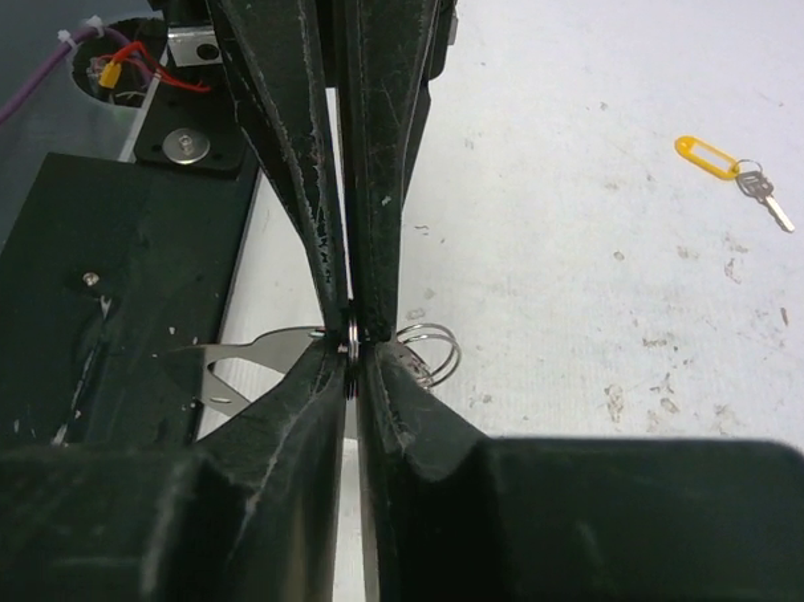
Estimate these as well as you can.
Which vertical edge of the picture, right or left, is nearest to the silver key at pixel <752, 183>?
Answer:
Right
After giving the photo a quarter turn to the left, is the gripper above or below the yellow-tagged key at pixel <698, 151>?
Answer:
Below
